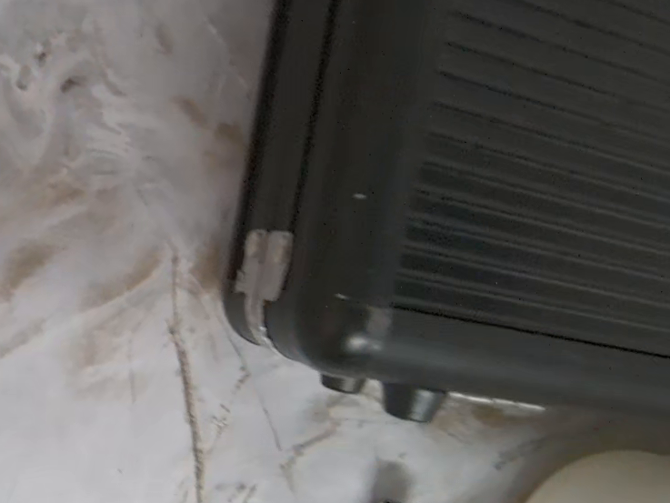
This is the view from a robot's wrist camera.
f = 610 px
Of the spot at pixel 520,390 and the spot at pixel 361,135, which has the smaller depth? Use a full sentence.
Of the spot at pixel 520,390 and the spot at pixel 361,135, the camera is closer to the spot at pixel 361,135.
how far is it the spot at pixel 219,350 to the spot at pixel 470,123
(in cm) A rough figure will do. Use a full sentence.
The segment joining the spot at pixel 219,350 and the spot at pixel 470,123 has a length of 9cm.
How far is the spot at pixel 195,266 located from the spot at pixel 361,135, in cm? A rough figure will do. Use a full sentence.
The direct distance between the spot at pixel 195,266 and the spot at pixel 361,135 works out to 7cm.
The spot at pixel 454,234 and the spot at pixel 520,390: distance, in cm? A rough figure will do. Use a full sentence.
The distance from the spot at pixel 454,234 to the spot at pixel 520,390 is 4cm.
